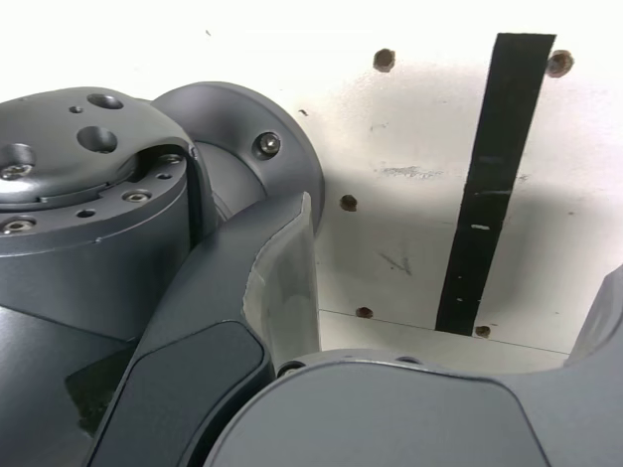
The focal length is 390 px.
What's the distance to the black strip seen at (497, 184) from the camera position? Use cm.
17.1
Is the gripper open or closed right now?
I can't tell, because no gripper fingers can be clearly made out in this view.
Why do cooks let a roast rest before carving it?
Resting lets the juices settle back through the meat, so less runs out when it is cut.
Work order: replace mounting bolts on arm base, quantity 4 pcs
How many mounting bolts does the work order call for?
4 pcs
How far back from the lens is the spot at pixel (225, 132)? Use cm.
16.9
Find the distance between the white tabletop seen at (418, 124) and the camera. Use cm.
16.6
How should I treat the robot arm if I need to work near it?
Power it down and keep hands clear of the joints.
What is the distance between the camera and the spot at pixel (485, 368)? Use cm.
22.5
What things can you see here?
I can see grey robot arm parts with screws, and a scuffed white surface with holes and a black strip.
